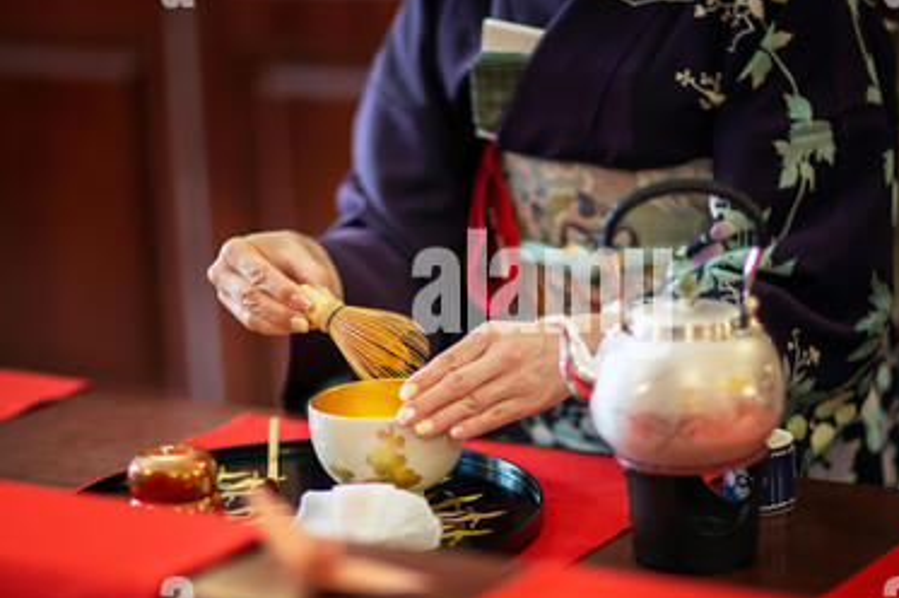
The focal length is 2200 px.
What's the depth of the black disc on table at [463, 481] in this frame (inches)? approx. 71.4 in
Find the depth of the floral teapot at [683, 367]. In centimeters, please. approx. 148.3 cm
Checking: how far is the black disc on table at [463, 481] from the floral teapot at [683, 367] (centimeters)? approx. 37.9 cm
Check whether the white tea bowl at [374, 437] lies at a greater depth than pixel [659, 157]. no
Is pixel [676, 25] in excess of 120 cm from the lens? yes
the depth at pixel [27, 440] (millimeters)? approx. 1972 mm
